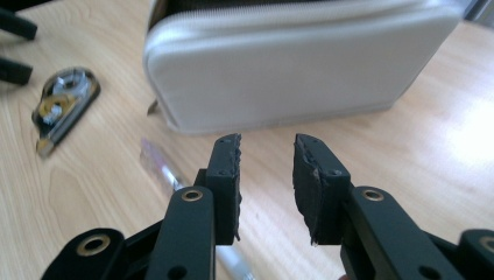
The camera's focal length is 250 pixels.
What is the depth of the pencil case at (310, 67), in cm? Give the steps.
Actual size ≈ 19.6 cm
Edge pixels: (143, 67), (423, 67)
Size in the image = 423 - 143 = 280 px
Depth = focal length · actual size / size in the image = 250 · 19.6 / 280 = 17.5 cm
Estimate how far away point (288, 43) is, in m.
0.146
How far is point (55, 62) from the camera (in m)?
0.293
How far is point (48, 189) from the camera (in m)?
0.193
